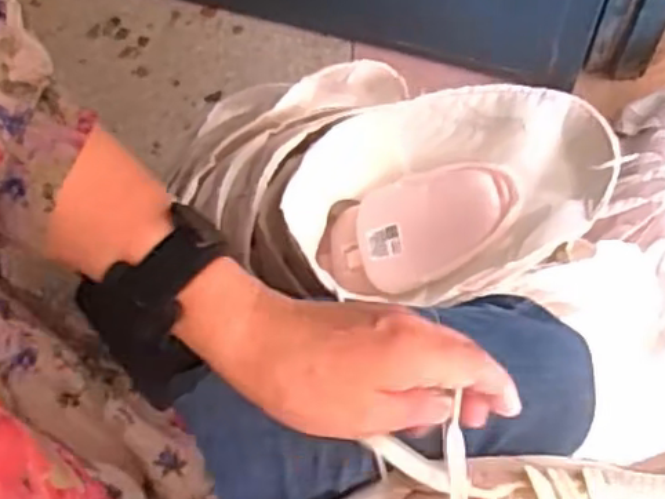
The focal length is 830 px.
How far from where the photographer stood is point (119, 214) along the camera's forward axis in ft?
1.101

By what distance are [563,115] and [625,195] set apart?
1.109 ft

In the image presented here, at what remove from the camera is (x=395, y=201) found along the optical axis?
0.602 meters

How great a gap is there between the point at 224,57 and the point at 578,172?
66.3 centimetres

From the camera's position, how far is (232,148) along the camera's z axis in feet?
2.040

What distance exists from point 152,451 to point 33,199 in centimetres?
15.0

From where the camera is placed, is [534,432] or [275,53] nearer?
[534,432]

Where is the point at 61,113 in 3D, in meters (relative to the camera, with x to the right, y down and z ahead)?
(-0.111, -0.056, 0.337)

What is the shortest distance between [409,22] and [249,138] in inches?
16.35

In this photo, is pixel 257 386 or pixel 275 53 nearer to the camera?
pixel 257 386

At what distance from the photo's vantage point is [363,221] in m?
0.613

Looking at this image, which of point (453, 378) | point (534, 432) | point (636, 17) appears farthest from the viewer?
point (636, 17)

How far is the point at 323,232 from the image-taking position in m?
0.640

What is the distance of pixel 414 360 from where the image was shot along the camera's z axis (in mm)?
353

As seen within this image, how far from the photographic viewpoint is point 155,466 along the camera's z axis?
421mm

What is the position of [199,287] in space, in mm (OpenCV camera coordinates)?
(-54, 15, 338)

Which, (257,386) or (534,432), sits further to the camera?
(534,432)

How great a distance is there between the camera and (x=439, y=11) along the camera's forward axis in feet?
3.041

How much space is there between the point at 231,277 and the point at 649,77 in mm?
878

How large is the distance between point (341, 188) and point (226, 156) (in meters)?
0.090

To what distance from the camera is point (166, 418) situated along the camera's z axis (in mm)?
449

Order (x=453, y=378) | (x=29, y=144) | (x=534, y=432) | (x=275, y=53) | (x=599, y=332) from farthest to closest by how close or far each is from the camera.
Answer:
(x=275, y=53) > (x=599, y=332) > (x=534, y=432) > (x=453, y=378) > (x=29, y=144)

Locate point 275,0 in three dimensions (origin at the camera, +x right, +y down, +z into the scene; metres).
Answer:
(-0.069, -0.302, 0.994)
